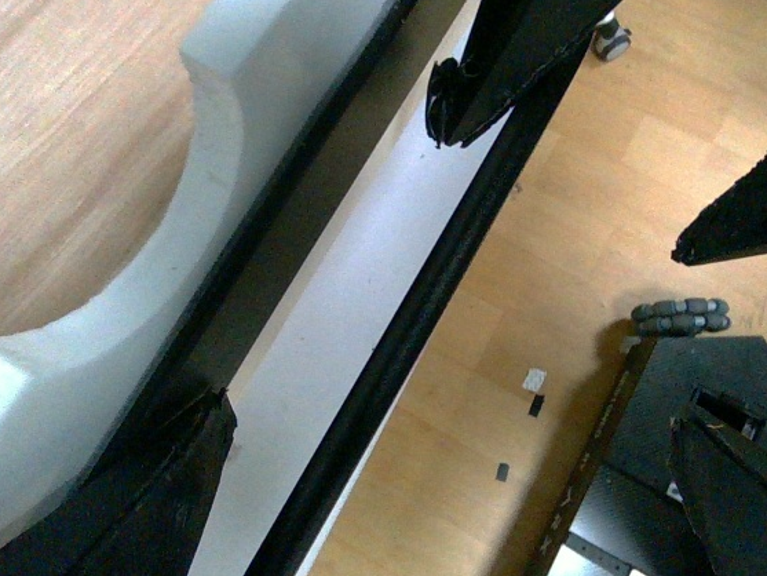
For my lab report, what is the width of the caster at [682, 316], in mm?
55 millimetres
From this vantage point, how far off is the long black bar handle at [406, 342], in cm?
10.2 centimetres
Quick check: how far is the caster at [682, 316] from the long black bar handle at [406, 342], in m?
0.856 metres
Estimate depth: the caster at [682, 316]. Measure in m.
0.835 metres
